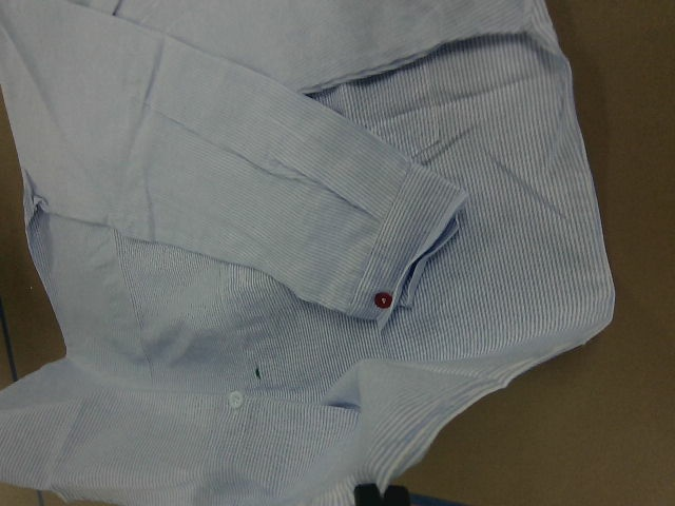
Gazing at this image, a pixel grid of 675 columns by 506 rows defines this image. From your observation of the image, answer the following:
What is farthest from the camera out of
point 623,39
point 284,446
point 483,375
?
point 284,446

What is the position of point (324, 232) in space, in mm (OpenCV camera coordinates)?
(-11, -14, 366)

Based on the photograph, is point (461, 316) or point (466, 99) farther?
point (461, 316)

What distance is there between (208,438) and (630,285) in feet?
1.13

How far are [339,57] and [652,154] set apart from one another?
201 millimetres

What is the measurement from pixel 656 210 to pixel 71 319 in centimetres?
54.4

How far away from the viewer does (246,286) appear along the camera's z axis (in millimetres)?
409

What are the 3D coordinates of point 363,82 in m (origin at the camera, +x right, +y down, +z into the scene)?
(0.016, -0.114, 0.329)

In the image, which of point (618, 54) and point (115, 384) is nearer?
point (618, 54)

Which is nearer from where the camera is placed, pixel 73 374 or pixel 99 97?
pixel 99 97

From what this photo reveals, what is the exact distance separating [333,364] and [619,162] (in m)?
0.24

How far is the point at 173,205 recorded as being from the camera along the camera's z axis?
432 mm

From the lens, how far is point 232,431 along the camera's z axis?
1.386 ft

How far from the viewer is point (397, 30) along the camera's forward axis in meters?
0.32

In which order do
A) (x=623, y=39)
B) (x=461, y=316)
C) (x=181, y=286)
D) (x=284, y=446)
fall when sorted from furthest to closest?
(x=181, y=286), (x=284, y=446), (x=461, y=316), (x=623, y=39)

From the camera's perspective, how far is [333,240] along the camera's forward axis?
1.195 ft

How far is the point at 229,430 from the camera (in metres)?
0.42

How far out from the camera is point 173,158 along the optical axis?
423mm

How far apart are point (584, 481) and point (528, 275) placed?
5.64 inches

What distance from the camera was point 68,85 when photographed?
0.47 meters

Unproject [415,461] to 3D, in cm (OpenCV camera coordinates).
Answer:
(2.7, 7.3, 17.1)

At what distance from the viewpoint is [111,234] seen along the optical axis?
478 mm

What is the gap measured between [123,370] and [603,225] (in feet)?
1.48
